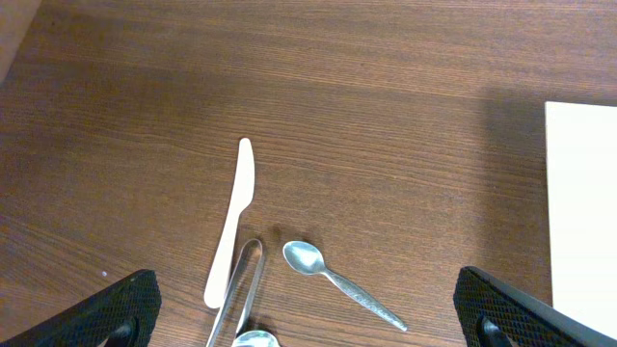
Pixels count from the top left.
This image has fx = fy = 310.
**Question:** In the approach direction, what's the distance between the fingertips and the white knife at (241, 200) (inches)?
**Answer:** 9 in

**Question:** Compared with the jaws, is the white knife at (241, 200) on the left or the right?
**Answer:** Left

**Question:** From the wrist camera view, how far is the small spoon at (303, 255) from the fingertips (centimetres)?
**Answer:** 22 cm

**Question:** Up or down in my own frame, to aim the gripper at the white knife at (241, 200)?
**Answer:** Down

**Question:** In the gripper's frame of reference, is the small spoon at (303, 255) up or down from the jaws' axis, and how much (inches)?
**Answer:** 5 in down

